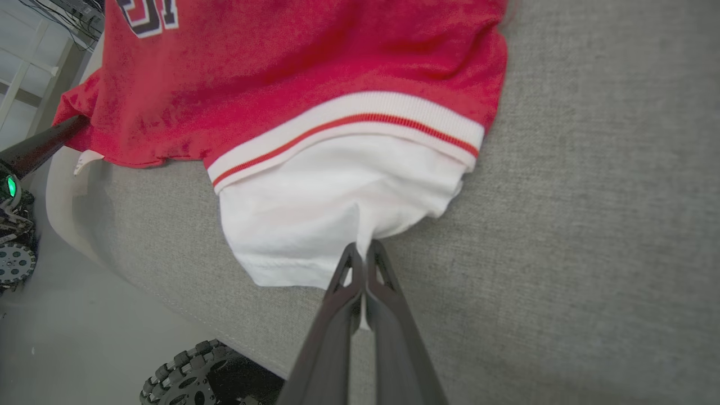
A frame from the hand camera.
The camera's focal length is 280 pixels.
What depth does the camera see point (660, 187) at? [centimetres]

The camera is 7.2 centimetres from point (660, 187).

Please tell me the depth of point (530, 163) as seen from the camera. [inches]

3.5 inches from the camera.

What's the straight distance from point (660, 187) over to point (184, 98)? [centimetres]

About 20.6 centimetres.

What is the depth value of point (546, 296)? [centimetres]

That's 8.0 centimetres.

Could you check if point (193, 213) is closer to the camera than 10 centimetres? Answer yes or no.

No.

